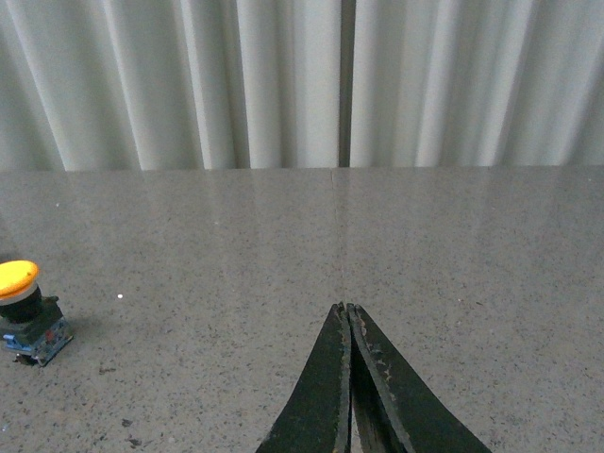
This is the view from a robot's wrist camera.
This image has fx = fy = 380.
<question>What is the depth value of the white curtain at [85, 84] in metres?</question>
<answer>0.622 meters.</answer>
